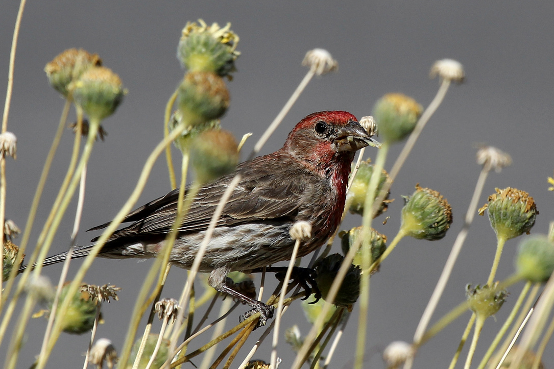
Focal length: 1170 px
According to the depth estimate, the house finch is 49 cm from the camera.
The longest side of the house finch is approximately 15 cm.
